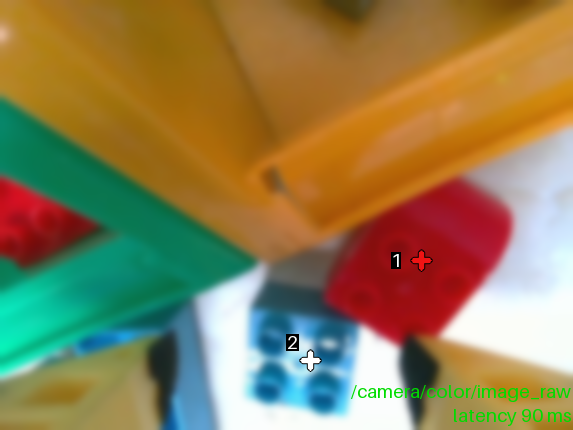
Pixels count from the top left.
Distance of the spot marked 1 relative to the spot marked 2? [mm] Roughly 43 mm.
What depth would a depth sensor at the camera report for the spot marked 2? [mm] 103 mm from the camera.
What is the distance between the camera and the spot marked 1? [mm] Its depth is about 91 mm.
